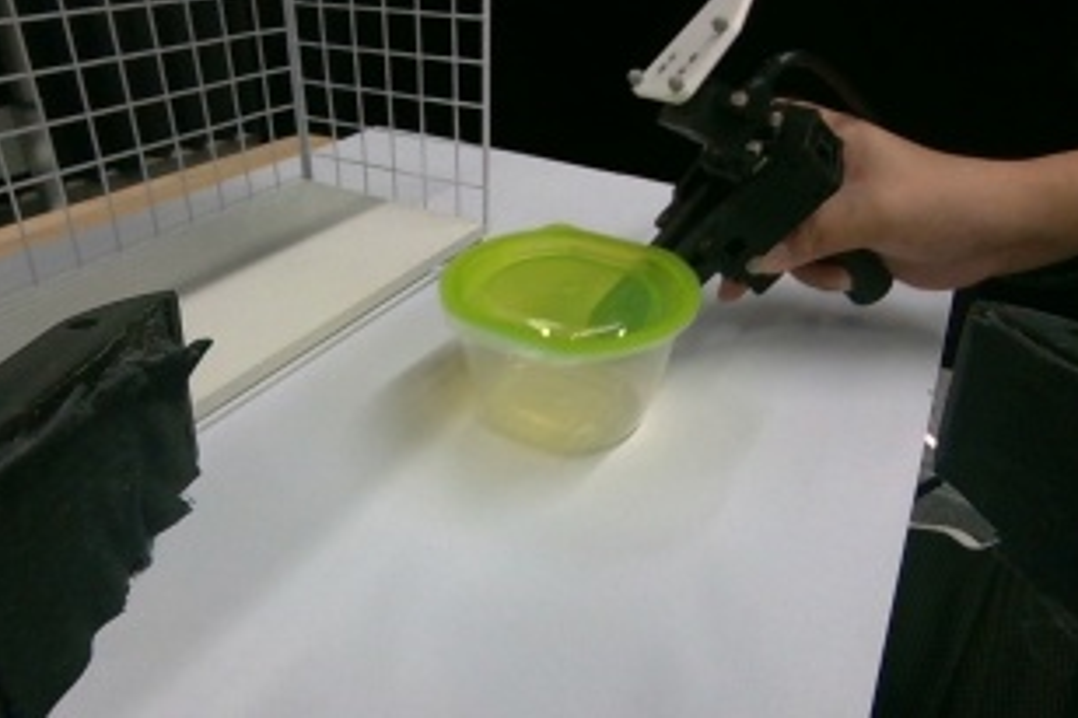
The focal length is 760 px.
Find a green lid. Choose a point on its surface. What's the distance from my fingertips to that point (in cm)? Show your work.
Where the fingertips would meet: pixel (558, 348), depth ≈ 11.4 cm
Green lid: pixel (568, 288), depth ≈ 34.3 cm
Ahead = object depth − fingertip depth = 34.3 − 11.4 = 22.9 cm
Right of the fingertips ≈ 2.4 cm
Down from the fingertips ≈ -1.2 cm
Straight-line distance = √(ahead² + right² + down²) = √(22.9² + 2.4² + (-1.2)²) = 23.1 cm
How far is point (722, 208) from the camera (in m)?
0.34
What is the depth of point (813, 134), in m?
0.32
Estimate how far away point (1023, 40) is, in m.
0.62
